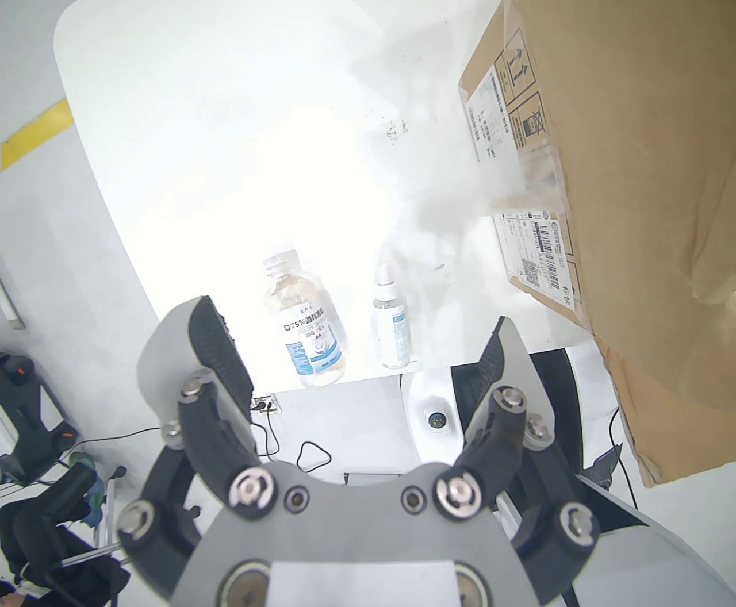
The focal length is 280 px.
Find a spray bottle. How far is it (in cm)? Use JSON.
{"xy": [391, 331], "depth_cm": 34.9}
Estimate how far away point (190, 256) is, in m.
0.381
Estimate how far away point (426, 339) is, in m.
0.389
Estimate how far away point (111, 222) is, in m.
1.067
